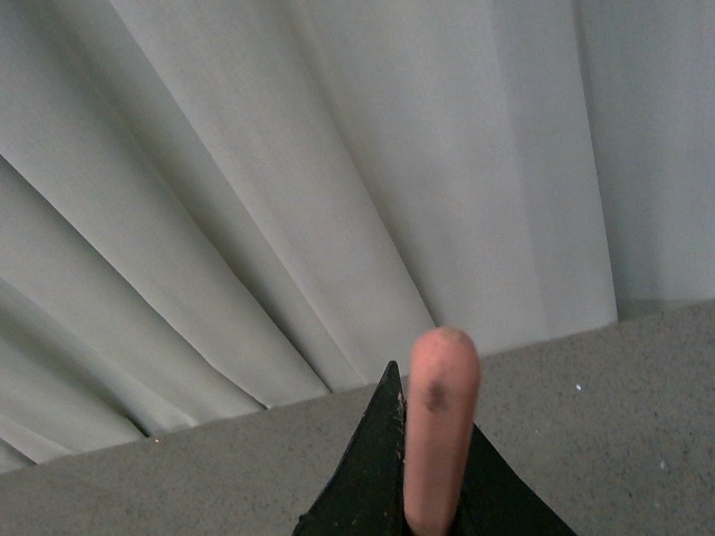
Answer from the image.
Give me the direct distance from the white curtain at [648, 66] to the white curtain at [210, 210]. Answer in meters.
0.338 m
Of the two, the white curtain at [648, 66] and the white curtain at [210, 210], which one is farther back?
The white curtain at [210, 210]
